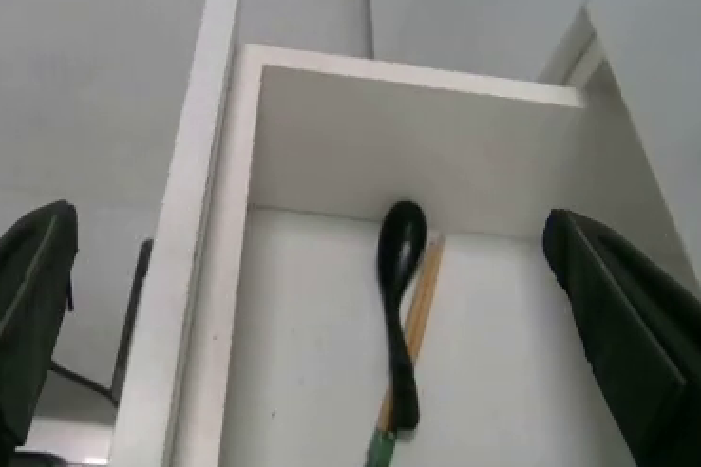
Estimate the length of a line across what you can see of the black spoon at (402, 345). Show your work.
Physical size ≈ 14.6 cm
Opposite edges: (402, 202), (402, 429)
Size in pixels = 429 − 202 = 227 px
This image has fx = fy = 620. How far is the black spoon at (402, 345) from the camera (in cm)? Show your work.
Distance from the camera = focal length × physical size ÷ size in pixels = 620 × 14.6 ÷ 227 = 39.9 cm
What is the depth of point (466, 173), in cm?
40.5
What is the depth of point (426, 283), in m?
0.412
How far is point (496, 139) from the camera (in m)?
0.385
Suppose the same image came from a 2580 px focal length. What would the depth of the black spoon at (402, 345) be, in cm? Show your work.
Distance from the camera = focal length × physical size ÷ size in pixels = 2580 × 14.6 ÷ 227 = 165.9 cm
